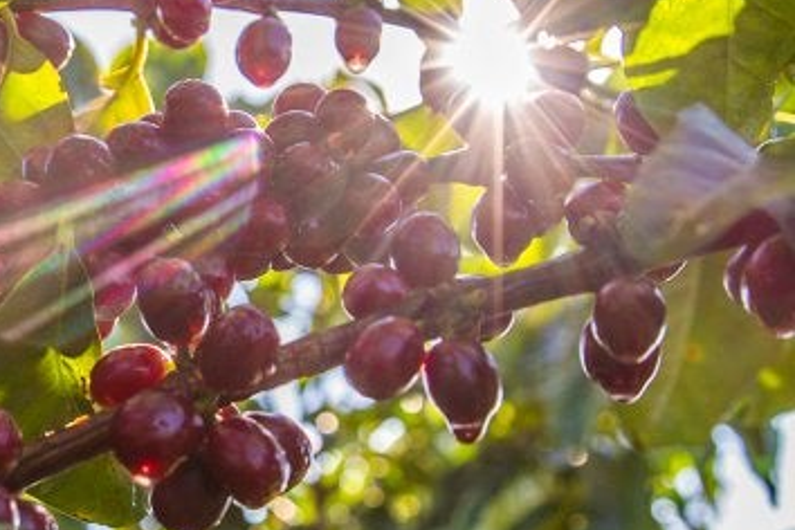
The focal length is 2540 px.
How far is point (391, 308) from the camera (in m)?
0.42
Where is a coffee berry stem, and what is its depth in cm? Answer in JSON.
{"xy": [342, 335], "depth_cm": 41.4}
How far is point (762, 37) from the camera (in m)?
0.45
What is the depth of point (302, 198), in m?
0.45
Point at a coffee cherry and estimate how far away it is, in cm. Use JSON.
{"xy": [463, 385], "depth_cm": 41.6}
